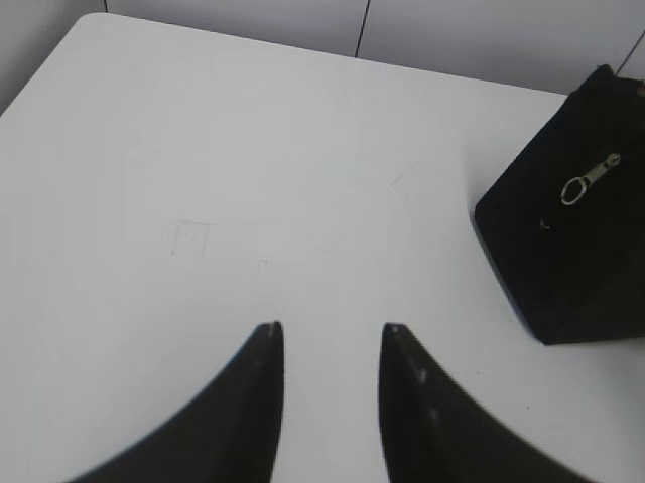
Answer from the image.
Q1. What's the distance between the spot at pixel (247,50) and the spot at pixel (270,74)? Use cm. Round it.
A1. 6

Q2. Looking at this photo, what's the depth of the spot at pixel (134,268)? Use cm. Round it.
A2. 38

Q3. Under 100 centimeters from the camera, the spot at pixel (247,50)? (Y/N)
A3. Y

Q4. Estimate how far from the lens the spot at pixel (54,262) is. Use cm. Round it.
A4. 37

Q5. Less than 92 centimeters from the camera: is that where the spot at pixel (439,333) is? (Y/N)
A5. Y

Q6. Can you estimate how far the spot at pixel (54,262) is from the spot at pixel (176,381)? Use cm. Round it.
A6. 14

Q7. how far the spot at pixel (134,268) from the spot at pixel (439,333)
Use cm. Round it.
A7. 24

